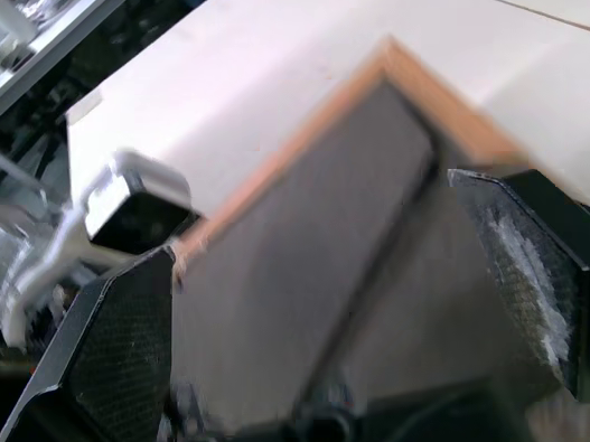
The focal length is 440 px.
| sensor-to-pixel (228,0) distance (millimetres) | 564 |
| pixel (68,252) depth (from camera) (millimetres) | 198 |
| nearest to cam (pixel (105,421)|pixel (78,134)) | pixel (105,421) |
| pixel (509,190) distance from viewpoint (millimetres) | 77 |
